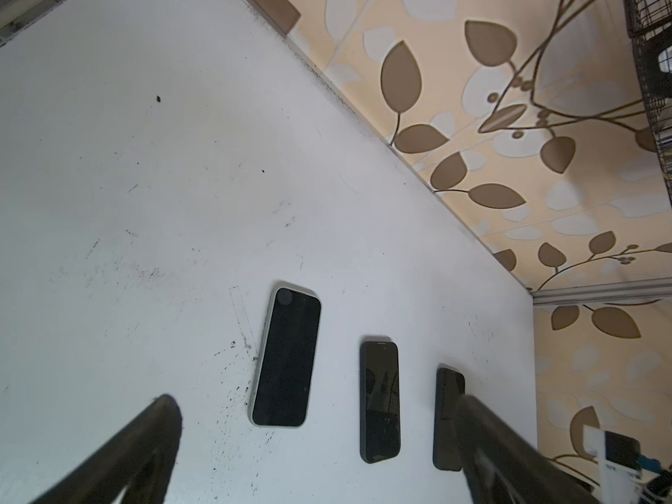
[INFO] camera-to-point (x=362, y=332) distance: 17 inches
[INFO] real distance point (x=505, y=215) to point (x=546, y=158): 6 inches
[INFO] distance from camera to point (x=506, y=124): 21 inches
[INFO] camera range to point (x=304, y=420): 13 inches
